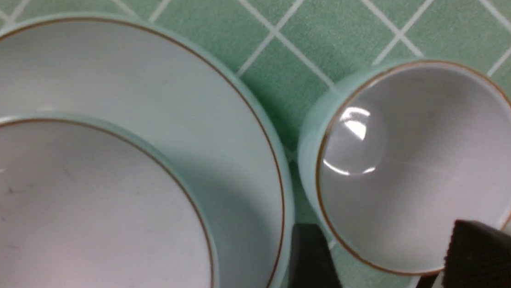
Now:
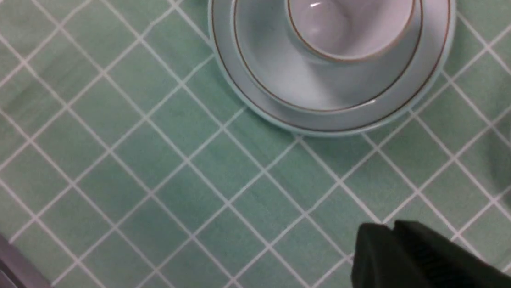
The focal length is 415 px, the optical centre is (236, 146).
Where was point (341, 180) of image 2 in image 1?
out of view
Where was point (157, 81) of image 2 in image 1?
out of view
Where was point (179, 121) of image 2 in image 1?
out of view
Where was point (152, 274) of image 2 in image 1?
out of view
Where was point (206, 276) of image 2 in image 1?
out of view
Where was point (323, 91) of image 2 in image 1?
out of view
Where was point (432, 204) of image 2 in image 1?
out of view
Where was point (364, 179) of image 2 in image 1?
out of view
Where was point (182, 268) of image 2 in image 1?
out of view
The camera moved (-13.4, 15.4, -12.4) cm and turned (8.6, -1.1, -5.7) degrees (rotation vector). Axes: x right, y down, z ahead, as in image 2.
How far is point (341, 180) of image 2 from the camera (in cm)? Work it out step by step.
Match in image 1: out of view, so can't triangulate
Depth ≈ 33.2 cm
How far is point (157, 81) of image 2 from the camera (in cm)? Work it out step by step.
Match in image 1: out of view, so can't triangulate
Depth ≈ 32.7 cm
